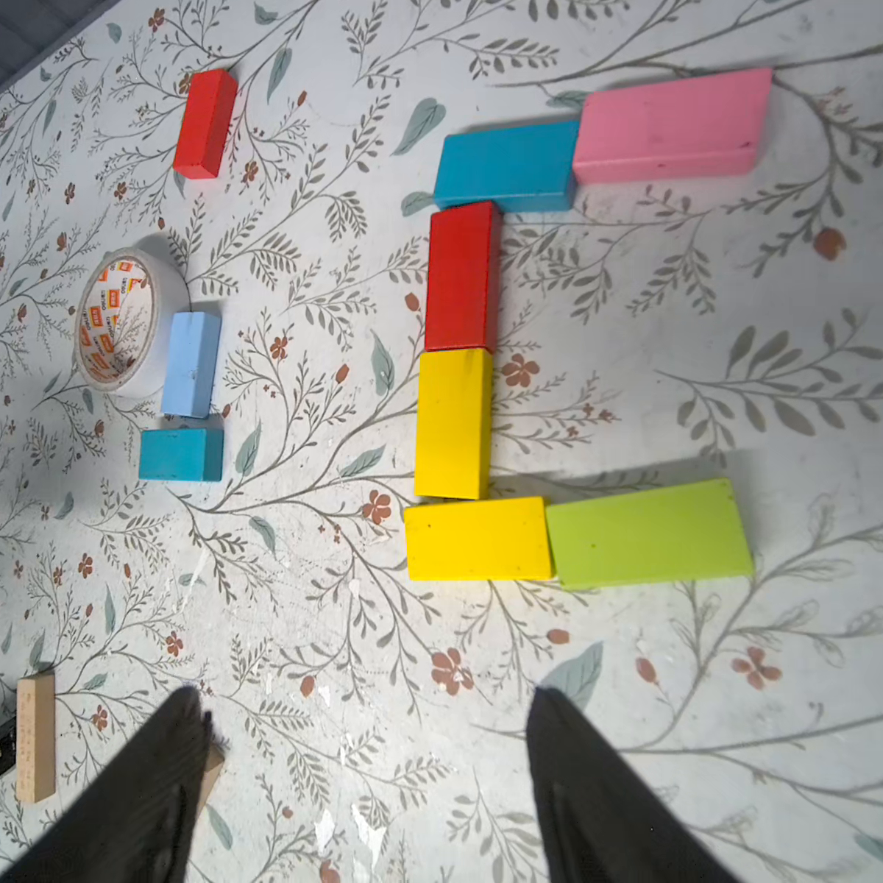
> how far to the lime green block at x=649, y=534 from the fingertips
Tell me briefly.
About 13.0 cm from the lime green block at x=649, y=534.
